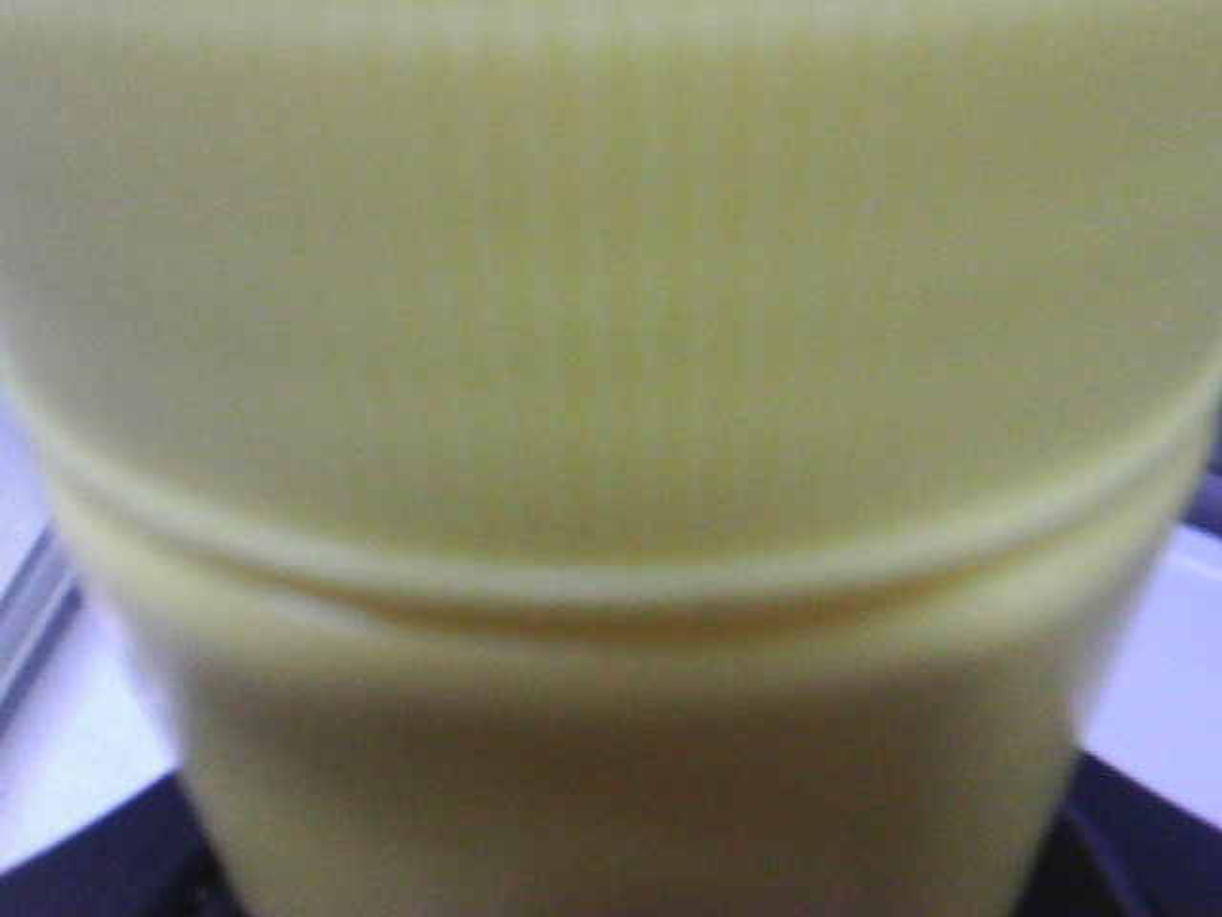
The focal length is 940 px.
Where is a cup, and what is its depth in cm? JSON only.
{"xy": [621, 444], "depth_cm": 12.1}
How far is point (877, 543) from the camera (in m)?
0.136
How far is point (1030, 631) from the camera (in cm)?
14.0
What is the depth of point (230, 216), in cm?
11.9
